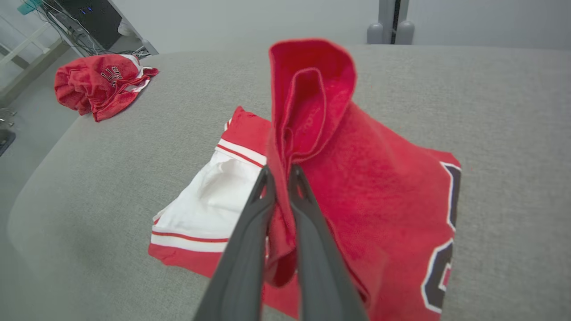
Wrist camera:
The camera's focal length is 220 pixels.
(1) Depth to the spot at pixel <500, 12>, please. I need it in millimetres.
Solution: Approximately 424 millimetres.
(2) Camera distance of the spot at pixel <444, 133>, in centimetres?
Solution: It's roughly 21.3 centimetres from the lens.
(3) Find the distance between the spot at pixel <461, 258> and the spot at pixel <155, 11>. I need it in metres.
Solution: It comes to 1.083 metres.
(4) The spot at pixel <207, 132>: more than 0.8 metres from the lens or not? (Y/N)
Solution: N.
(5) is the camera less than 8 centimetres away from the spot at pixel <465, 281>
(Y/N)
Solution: N.
